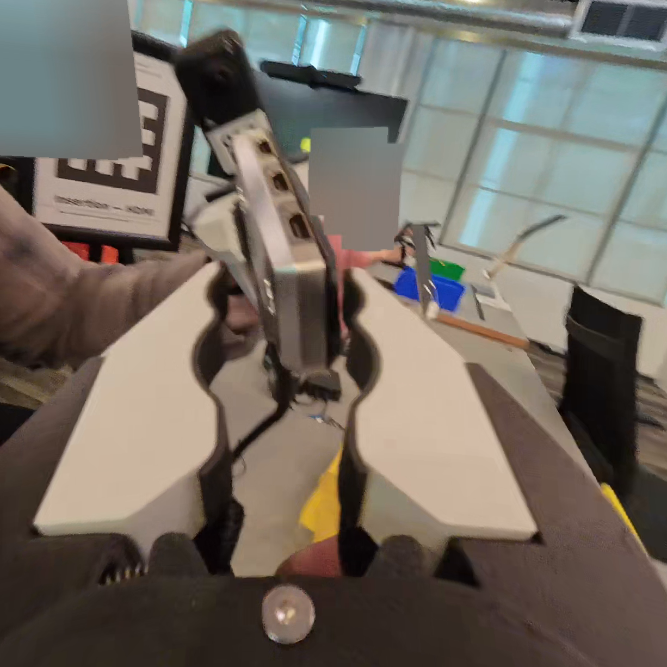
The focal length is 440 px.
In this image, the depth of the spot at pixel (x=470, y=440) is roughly 8 cm.
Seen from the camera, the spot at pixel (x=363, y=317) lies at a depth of 11 cm.
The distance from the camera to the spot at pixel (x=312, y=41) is 479 cm.
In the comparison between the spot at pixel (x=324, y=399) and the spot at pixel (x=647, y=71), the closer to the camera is the spot at pixel (x=324, y=399).
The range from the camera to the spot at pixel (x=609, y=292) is 483 cm.
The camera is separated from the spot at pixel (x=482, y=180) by 486 cm.
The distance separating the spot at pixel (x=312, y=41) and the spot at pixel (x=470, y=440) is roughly 578 cm.
